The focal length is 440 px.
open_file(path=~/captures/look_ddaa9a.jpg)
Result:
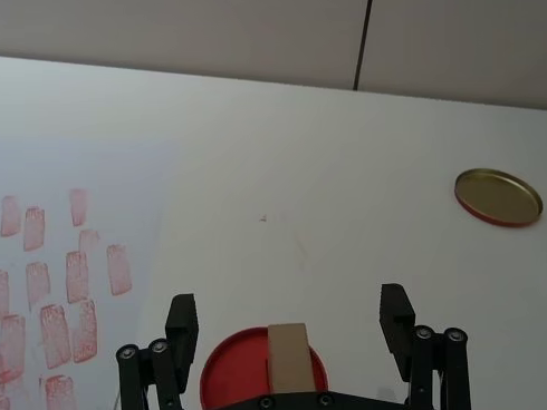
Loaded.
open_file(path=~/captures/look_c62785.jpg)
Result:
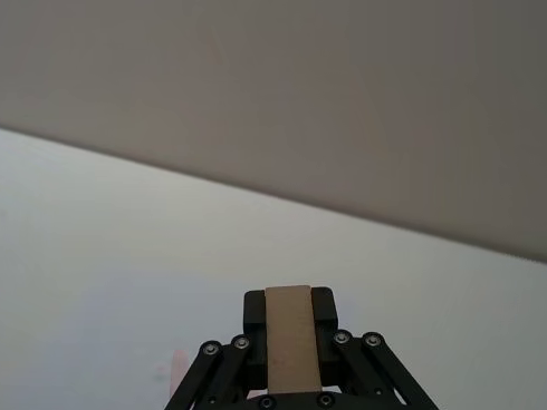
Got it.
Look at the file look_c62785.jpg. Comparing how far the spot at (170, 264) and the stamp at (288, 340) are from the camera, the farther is the spot at (170, 264).
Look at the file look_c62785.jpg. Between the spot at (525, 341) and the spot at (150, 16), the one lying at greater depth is the spot at (150, 16).
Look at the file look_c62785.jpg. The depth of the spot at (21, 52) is 50 cm.
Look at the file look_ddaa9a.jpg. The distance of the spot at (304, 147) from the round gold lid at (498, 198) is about 17 cm.
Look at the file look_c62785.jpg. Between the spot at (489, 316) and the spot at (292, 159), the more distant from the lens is the spot at (292, 159).
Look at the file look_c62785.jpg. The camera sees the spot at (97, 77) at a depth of 48 cm.
